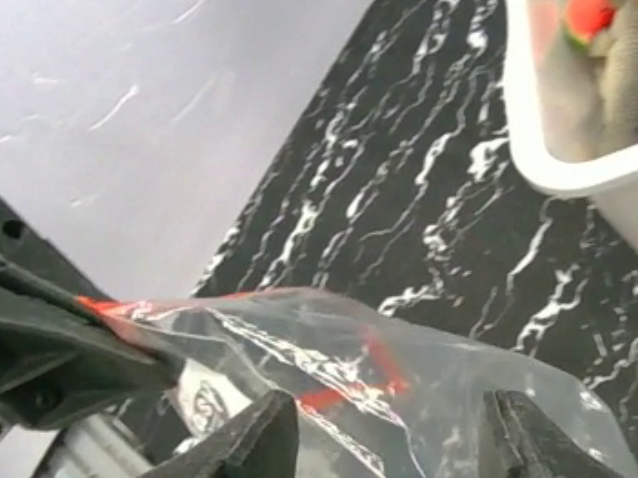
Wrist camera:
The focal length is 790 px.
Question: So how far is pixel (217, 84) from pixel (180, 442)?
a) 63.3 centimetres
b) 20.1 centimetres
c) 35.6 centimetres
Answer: c) 35.6 centimetres

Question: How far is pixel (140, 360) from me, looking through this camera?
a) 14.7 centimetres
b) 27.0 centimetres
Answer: b) 27.0 centimetres

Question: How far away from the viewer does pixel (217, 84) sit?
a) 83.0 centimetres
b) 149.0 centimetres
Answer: a) 83.0 centimetres

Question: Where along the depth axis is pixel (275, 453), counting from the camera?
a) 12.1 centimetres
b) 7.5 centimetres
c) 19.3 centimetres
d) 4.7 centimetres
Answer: a) 12.1 centimetres

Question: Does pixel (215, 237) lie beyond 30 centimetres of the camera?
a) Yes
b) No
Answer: a) Yes

